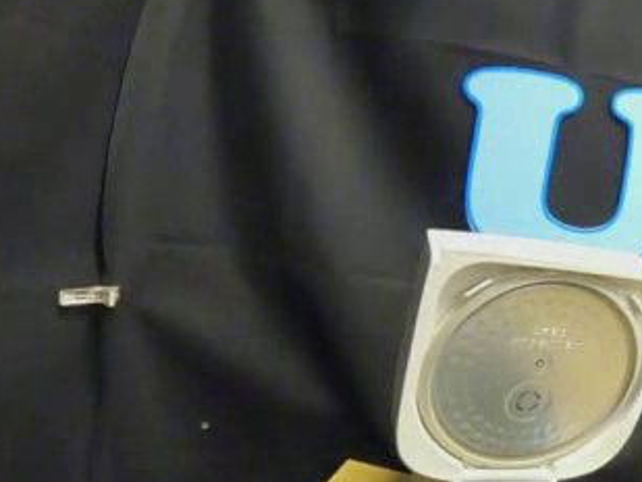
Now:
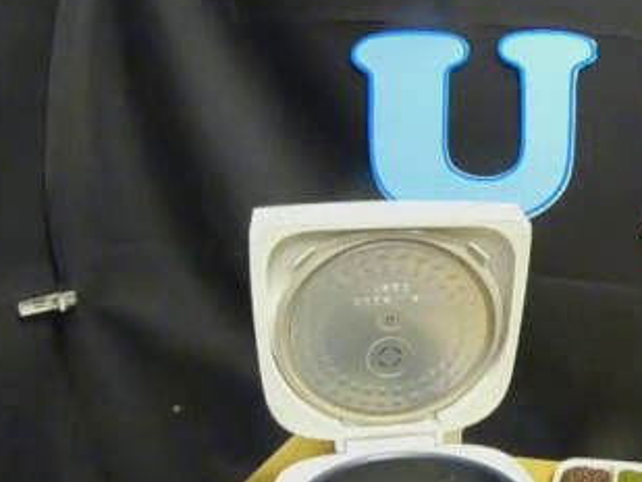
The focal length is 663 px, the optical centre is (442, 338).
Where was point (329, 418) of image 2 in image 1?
[450, 457]
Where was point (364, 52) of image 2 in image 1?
[477, 84]
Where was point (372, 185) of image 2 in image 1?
[466, 220]
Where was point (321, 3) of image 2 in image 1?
[437, 24]
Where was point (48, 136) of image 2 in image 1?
[117, 116]
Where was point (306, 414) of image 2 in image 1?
[431, 451]
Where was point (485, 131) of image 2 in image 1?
[586, 183]
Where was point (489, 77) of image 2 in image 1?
[598, 129]
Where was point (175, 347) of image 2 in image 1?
[220, 362]
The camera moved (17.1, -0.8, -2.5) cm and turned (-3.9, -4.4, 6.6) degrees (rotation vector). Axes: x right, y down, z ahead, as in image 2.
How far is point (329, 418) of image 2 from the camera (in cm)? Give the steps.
Same point in image 1: (450, 457)
Lens distortion: too large to triangulate
Depth ≈ 62.6 cm
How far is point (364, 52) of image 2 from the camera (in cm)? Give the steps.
Same point in image 1: (477, 84)
Lens distortion: too large to triangulate
Depth ≈ 83.3 cm
